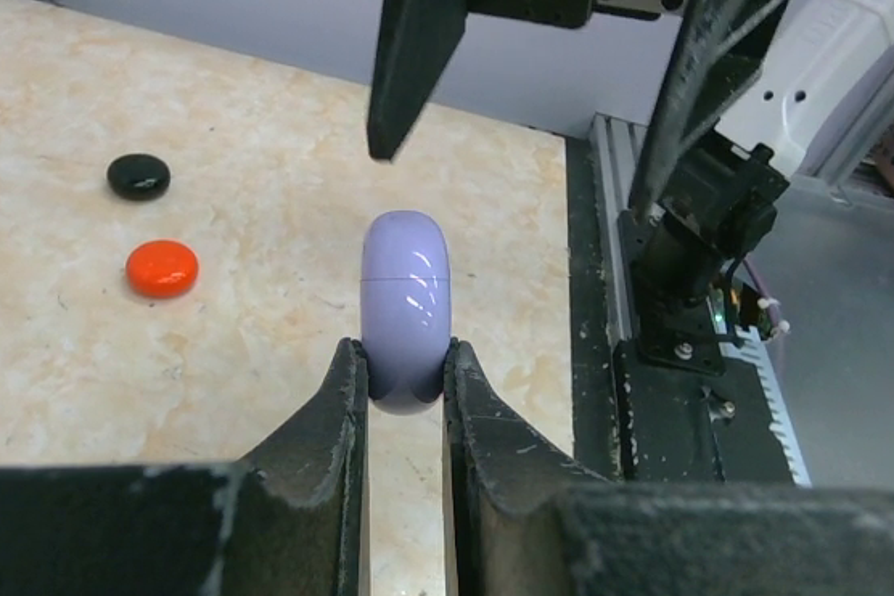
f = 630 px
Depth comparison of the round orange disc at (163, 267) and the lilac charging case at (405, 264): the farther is the round orange disc.
